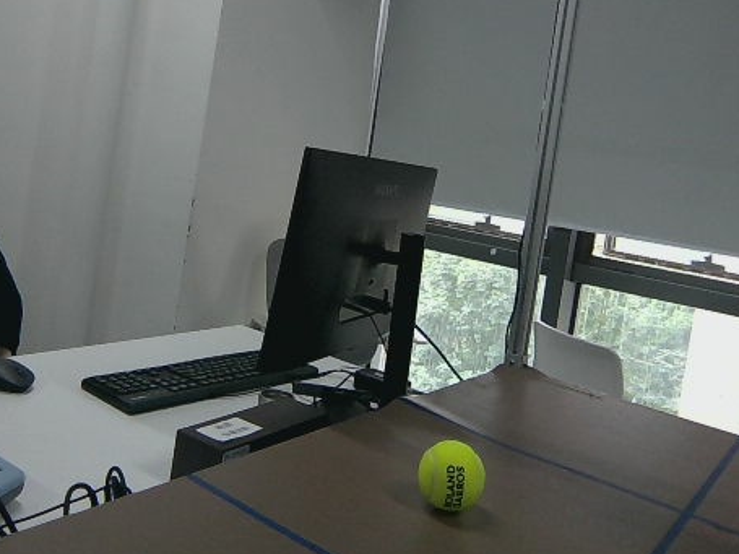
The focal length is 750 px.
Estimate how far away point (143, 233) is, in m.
2.496
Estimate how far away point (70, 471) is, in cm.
95.1
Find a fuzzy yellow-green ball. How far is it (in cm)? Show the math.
Location: (450, 473)
Opposite edges: (451, 441), (451, 510)
Apparent span = 510 - 441 = 69 px
True span: about 6.7 cm
Distance from the camera = focal length * true span / apparent span = 750 * 6.7 / 69 = 72.8 cm
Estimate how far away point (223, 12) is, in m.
2.427
